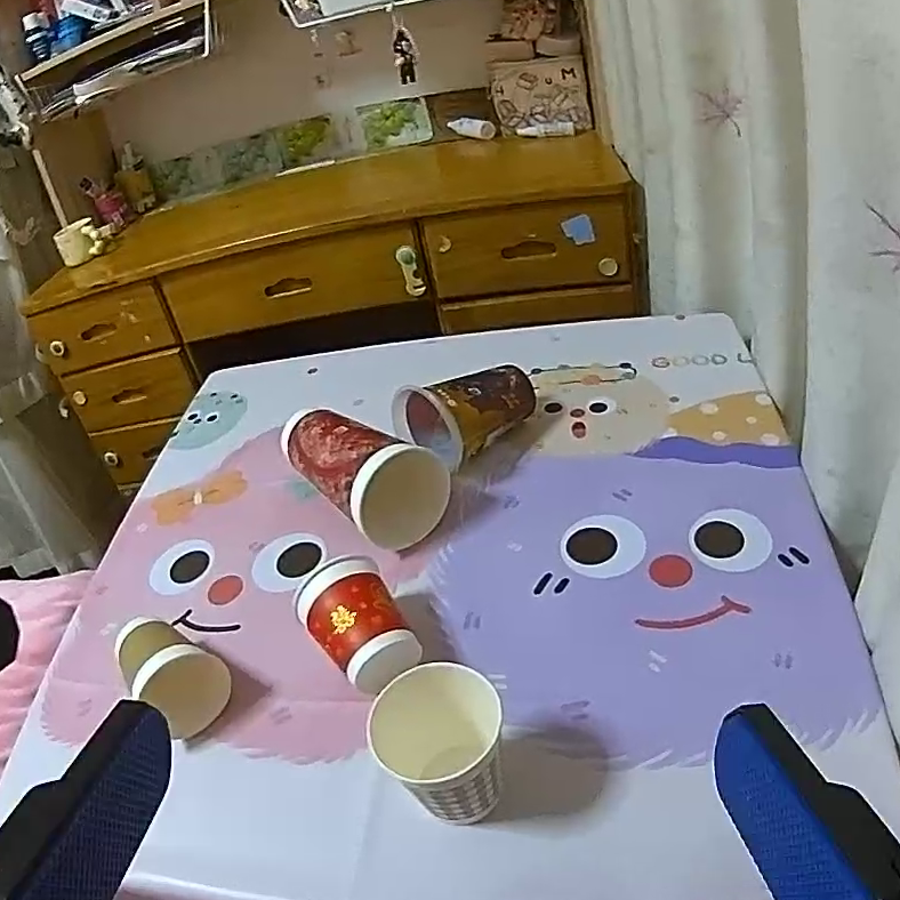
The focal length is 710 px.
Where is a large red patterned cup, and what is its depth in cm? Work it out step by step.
Pixel: (378, 477)
Edges: (346, 512), (379, 430)
Apparent size = √((379 − 346)² + (512 − 430)²) = 88 px
Physical size ≈ 8.1 cm
Depth = focal length × physical size ÷ apparent size = 710 × 8.1 ÷ 88 = 65.4 cm
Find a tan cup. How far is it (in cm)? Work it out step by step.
Pixel: (435, 720)
Edges: (433, 814), (436, 662)
Apparent size = √((436 − 433)² + (814 − 662)²) = 152 px
Physical size ≈ 10.6 cm
Depth = focal length × physical size ÷ apparent size = 710 × 10.6 ÷ 152 = 49.5 cm
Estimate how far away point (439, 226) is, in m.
1.450
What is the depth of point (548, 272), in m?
1.497
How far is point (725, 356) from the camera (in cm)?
83.8
